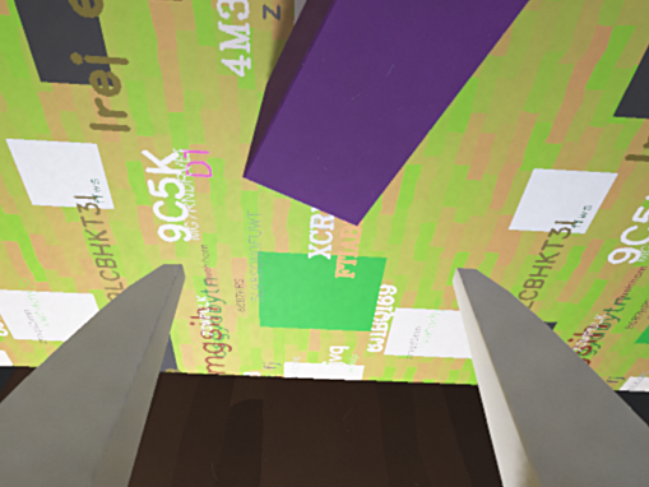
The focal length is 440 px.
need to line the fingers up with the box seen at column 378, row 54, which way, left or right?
right

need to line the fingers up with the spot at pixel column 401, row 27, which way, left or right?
right

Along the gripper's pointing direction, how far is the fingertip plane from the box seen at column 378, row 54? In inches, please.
~1.6 in

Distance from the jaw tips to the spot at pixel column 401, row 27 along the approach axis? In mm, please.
~41 mm

